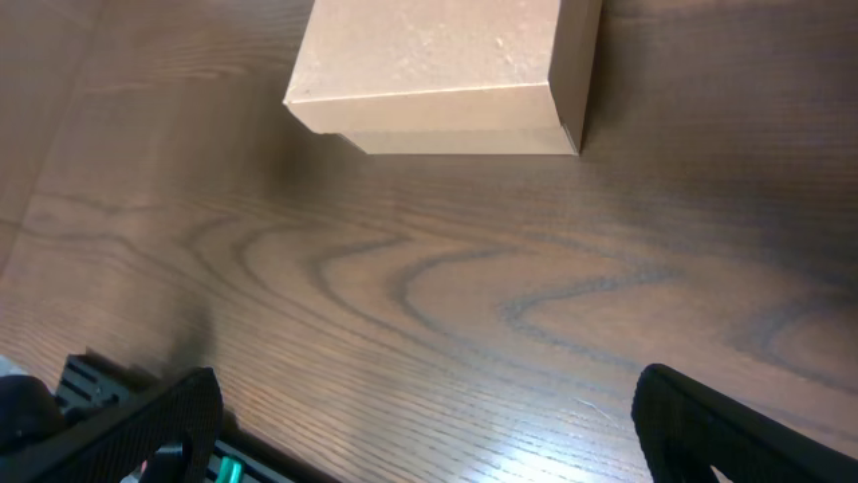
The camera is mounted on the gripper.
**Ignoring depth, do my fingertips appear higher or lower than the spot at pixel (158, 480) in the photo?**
higher

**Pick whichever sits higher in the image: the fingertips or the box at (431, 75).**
the box at (431, 75)

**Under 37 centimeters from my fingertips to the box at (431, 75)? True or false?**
true

